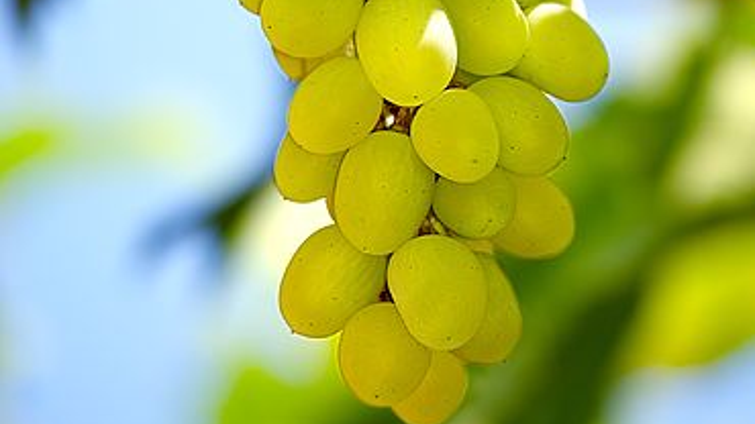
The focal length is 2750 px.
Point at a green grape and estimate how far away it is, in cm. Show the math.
Pixel: (382, 192)
Edges: (372, 251), (392, 131)
Span in the image = √((392 - 372)² + (251 - 131)²) = 122 px
Real span ≈ 2.4 cm
Depth = focal length · real span / span in the image = 2750 · 2.4 / 122 = 54.1 cm
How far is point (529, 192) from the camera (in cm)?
57.7
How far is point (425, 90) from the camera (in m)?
0.540
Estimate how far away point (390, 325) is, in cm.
54.8
